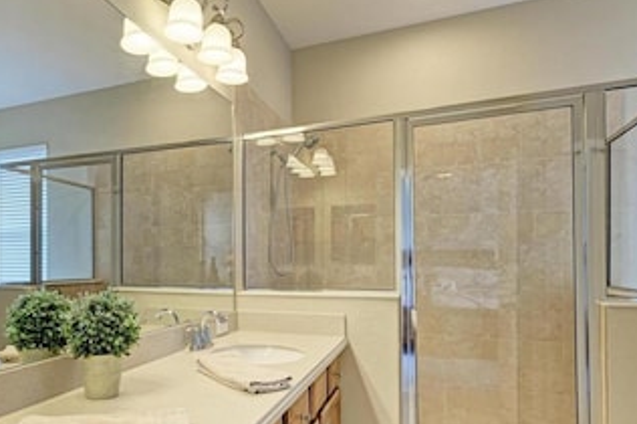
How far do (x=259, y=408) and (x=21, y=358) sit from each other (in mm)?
606

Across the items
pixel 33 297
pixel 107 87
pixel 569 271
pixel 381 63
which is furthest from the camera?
pixel 381 63

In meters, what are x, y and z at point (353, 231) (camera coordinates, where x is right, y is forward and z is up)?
(0.15, 2.64, -0.12)

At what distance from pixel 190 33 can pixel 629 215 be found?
1.96 meters

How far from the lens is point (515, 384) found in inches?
109

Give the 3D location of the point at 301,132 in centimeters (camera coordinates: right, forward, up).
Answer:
(-13, 258, 41)

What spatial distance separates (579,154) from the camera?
2294mm

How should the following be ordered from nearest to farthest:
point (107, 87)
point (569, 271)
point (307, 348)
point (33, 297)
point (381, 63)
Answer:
point (33, 297) → point (107, 87) → point (307, 348) → point (569, 271) → point (381, 63)

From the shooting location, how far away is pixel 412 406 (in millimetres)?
2184

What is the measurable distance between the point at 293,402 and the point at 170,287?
734mm

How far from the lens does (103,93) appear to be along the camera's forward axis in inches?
55.5

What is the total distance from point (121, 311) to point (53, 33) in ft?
2.61

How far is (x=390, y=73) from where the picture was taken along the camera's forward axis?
317 cm

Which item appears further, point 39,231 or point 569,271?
point 569,271

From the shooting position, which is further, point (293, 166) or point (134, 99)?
point (293, 166)

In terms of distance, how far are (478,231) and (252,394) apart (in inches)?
74.8

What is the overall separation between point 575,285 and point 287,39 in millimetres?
2125

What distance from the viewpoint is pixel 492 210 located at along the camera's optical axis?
110 inches

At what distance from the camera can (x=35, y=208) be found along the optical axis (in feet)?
3.65

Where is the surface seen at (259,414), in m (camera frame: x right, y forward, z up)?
(-0.15, 1.04, -0.47)

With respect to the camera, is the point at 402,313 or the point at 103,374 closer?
the point at 103,374

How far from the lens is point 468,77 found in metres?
3.05

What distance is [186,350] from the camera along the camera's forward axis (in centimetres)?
174
